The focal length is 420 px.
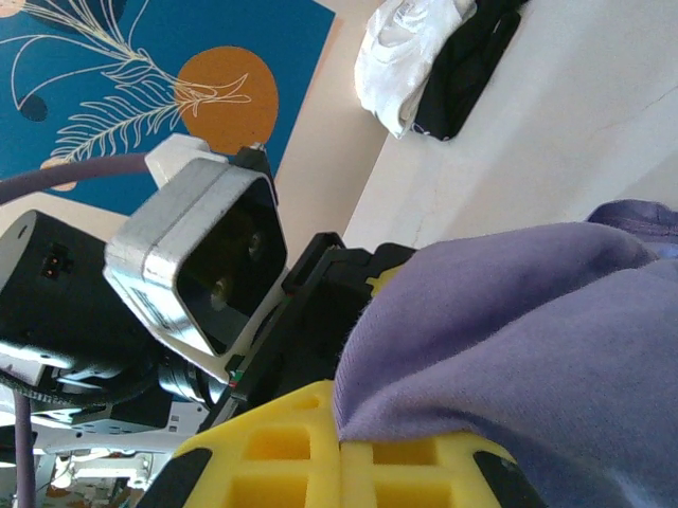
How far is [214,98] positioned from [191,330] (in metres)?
0.60

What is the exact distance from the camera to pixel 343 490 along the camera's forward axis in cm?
5.5

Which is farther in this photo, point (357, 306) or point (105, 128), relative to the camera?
point (105, 128)

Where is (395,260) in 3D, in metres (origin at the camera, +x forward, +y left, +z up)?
(0.155, -0.022, -0.003)

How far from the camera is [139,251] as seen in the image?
9.8cm

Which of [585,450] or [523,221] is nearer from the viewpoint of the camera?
[585,450]

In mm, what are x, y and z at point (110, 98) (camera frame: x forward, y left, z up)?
(597, 327, 225)

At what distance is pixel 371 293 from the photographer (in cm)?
14.7

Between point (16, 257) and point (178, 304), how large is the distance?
9.1cm

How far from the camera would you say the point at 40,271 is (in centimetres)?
15.1

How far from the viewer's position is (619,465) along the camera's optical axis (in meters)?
0.07

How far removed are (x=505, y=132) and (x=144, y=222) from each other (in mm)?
405

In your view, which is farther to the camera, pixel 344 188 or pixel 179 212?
pixel 344 188

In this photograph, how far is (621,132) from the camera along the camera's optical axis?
1.018 ft

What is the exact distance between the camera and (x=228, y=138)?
0.67 metres

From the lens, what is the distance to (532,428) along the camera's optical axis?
70 millimetres

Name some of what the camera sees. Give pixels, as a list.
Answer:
- fabric (551, 339)

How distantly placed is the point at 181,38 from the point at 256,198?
0.60m
